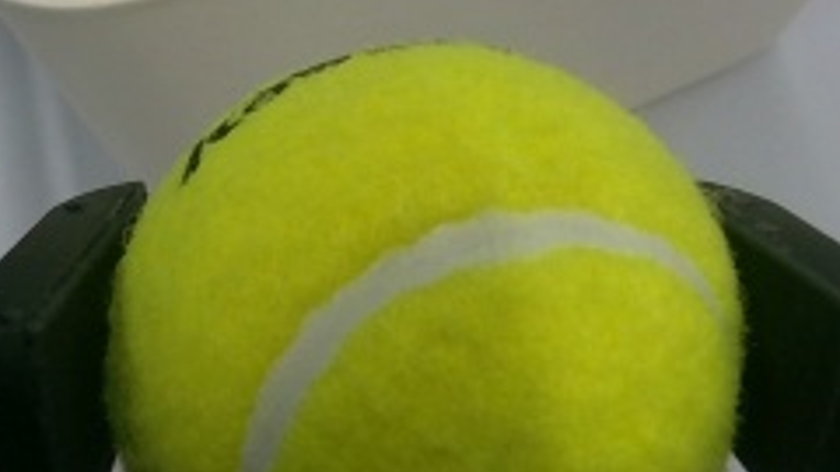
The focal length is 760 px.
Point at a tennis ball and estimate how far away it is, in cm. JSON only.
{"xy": [421, 365], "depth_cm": 6.3}
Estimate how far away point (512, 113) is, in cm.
7.1
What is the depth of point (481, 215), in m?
0.064
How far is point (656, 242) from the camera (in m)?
0.070
